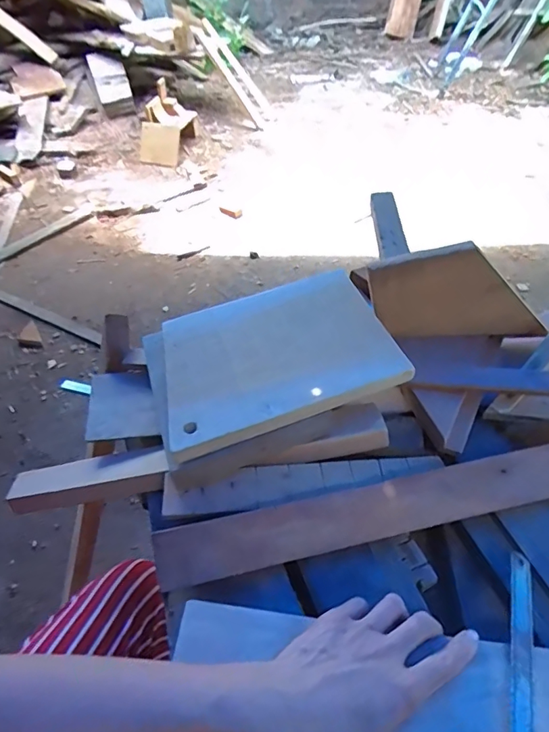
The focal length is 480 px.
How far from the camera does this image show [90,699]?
10.73 inches

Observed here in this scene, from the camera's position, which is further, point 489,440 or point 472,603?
point 489,440

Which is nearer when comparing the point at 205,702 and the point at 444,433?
the point at 205,702

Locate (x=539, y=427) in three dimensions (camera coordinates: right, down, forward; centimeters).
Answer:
(29.7, 6.9, 53.9)

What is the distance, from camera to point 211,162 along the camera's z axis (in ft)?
8.371

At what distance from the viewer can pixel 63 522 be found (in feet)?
3.868

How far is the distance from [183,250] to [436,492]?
1.870 m

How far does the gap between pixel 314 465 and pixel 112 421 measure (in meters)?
0.235

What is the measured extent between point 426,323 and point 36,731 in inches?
20.64

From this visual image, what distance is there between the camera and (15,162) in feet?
7.746

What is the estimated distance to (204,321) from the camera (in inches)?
21.06

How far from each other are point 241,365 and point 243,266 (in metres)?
1.495

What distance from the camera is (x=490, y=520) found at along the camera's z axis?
46.0 centimetres

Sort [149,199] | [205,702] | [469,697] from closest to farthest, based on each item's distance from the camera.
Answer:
1. [205,702]
2. [469,697]
3. [149,199]

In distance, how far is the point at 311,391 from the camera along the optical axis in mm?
467

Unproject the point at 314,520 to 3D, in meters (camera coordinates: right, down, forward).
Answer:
(0.037, 0.142, 0.442)

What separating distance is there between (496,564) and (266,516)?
0.215 metres

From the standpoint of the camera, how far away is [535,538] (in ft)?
1.485

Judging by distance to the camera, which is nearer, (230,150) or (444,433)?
(444,433)

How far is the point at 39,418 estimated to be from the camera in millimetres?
1397

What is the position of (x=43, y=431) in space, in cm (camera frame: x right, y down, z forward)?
(-65.6, 18.5, 136.5)

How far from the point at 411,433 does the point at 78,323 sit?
1437 millimetres

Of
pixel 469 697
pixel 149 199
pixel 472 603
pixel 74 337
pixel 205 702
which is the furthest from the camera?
pixel 149 199
